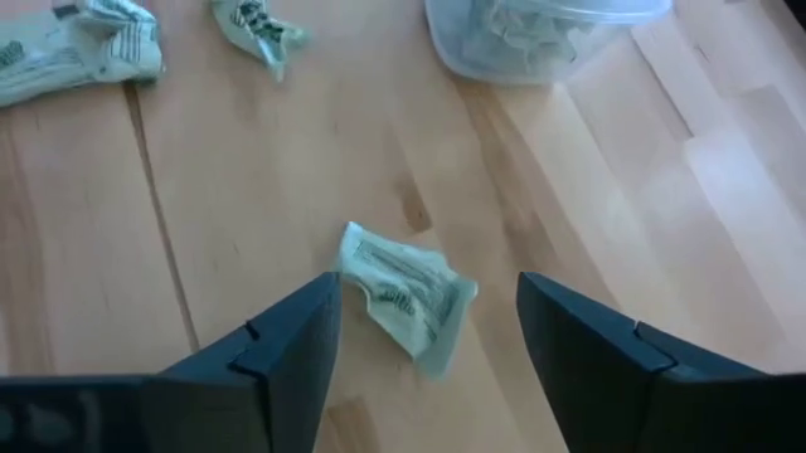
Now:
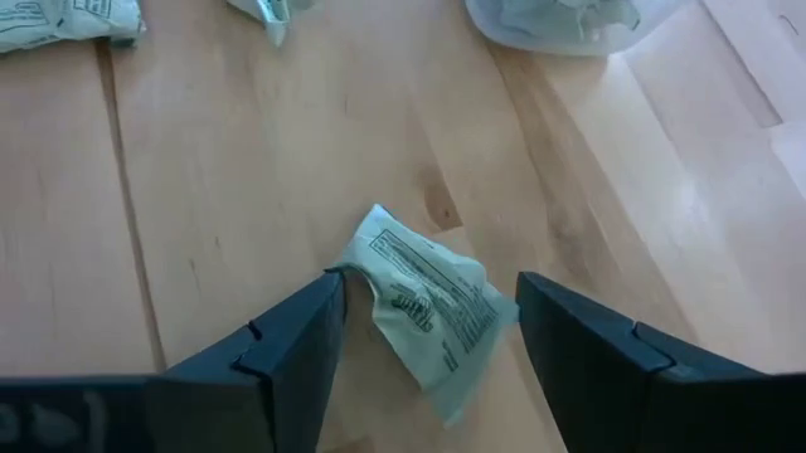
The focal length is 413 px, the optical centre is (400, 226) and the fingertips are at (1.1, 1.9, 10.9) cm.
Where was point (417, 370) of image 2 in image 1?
[407, 343]
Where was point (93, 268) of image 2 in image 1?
[136, 269]
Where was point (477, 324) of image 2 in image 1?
[446, 302]
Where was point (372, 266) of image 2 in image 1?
[359, 271]
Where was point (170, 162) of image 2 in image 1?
[192, 180]
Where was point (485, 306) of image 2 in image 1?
[450, 287]
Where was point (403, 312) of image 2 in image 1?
[391, 303]
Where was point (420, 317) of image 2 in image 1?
[404, 304]
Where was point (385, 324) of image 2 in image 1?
[378, 314]
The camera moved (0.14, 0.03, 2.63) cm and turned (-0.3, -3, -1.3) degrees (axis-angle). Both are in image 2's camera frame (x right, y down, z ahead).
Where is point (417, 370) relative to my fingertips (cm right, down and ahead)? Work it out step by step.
In image 1: (407, 343)
Lens distortion: small
With the camera's turn undone = (407, 343) rotated by (0.3, 3, 1.3) degrees = (426, 341)
Shift in y = 341 - 370 = -29 px
Pixels from centre = 341 - 226 = 115 px
Depth = (focal length * move down - pixels from centre * move ahead) / shift = (413 * 0.03 - 115 * 2.63) / (-29) = (12.39 - 302.45) / (-29) = -290.06 / (-29) = 10.0 cm
Right of the camera = (x - centre x) * depth / focal length = (417 - 400) * 10.0 / 413 = 0.4 cm
Down from the camera = (y - centre y) * depth / focal length = (370 - 226) * 10.0 / 413 = 3.5 cm
From the fingertips = (right, down, depth) - fingertips = (0.4, 3.5, 10.0) - (1.1, 1.9, 10.9) = (-0.7, 1.6, -0.9) cm
Between the fingers? maybe
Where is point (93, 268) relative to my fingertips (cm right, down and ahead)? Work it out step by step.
In image 1: (136, 269)
Lens distortion: small
With the camera's turn undone = (136, 269) rotated by (0.3, 3, 1.3) degrees = (165, 260)
Shift in x = 165 - 93 = 72 px
Pixels from centre = 165 - 400 = -235 px
Depth = (focal length * move right - pixels from centre * move ahead) / shift = (413 * 0.14 - (-235) * 2.63) / 72 = (57.82 - (-618.05)) / 72 = 675.87 / 72 = 9.4 cm
Right of the camera = (x - centre x) * depth / focal length = (93 - 400) * 9.4 / 413 = -7.0 cm
Down from the camera = (y - centre y) * depth / focal length = (268 - 226) * 9.4 / 413 = 1.0 cm
From the fingertips = (right, down, depth) - fingertips = (-7.0, 1.0, 9.4) - (1.1, 1.9, 10.9) = (-8.1, -0.9, -1.5) cm
Between the fingers? no
